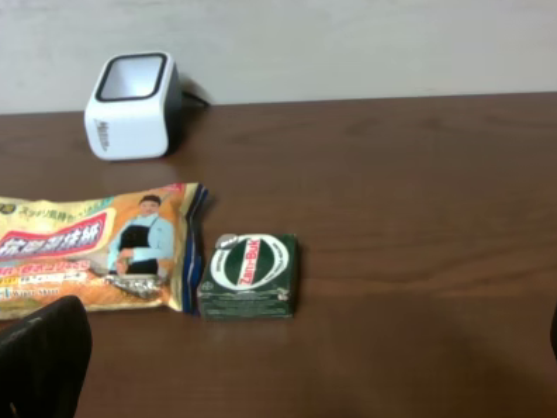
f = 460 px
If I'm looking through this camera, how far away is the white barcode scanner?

The camera is 48 centimeters from the white barcode scanner.

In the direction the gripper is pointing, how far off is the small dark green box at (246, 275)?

I'd say 18 centimeters.

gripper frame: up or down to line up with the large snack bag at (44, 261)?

In the tool frame, the vertical direction toward the large snack bag at (44, 261) is down.

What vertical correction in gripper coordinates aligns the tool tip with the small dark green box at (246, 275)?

For the arm to point straight at the small dark green box at (246, 275), its up/down shift in the tool frame is 12 centimeters down.

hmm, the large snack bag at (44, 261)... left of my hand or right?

That's left.

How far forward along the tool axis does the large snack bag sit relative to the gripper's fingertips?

18 centimeters forward.

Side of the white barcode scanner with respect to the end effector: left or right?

My answer: left.

